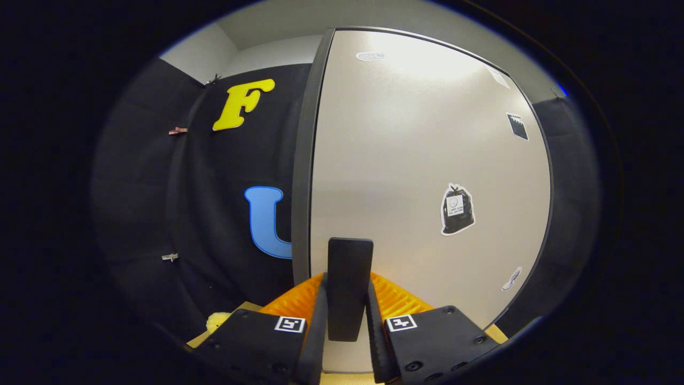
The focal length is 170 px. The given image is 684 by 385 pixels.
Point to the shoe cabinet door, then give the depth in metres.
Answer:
(427, 139), 0.133 metres

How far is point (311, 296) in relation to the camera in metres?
0.098

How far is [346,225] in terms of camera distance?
135 millimetres

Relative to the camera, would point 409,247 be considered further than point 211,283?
No

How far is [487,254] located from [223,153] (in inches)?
33.37

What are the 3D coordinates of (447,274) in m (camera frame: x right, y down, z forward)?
(0.097, 0.083, 0.135)

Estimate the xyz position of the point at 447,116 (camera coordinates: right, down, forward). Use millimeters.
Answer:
(98, -93, 133)

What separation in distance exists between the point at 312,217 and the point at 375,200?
0.052m

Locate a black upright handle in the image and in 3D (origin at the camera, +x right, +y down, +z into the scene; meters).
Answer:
[350,256], at (0.002, 0.044, 0.110)

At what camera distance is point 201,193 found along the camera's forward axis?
0.564 meters

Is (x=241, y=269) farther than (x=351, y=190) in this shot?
Yes

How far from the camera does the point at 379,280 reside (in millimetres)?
120

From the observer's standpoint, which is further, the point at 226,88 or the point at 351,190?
the point at 226,88

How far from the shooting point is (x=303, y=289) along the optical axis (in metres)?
0.106

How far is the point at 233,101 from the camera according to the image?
0.567 metres

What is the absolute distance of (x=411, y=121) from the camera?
0.437ft

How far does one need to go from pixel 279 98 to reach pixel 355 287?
2.607ft

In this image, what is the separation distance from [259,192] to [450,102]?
63.5 centimetres

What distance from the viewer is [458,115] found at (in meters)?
0.133
